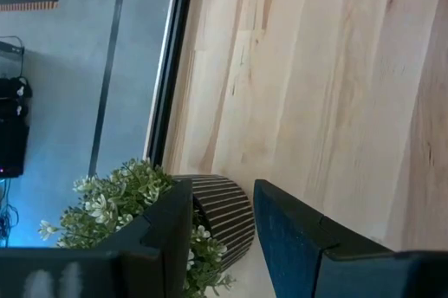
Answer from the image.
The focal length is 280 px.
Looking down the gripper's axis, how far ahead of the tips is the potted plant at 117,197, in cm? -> 11.1 centimetres.
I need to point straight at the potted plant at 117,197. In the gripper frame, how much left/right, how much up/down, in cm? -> Left by 8.1 centimetres and down by 6.7 centimetres.
